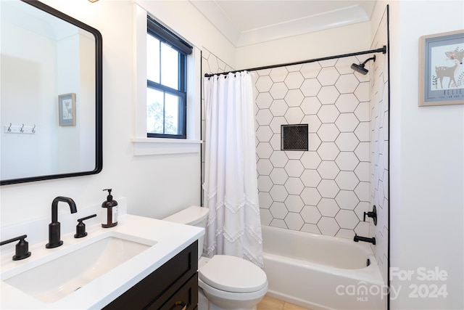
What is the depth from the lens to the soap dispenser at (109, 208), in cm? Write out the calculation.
Edges: (109, 188), (109, 228)
Actual size across the line of sight ≈ 19.6 cm
Size in the image = 228 − 188 = 40 px
Focal length ≈ 220 px
Depth = focal length × actual size ÷ size in the image = 220 × 19.6 ÷ 40 = 107.8 cm
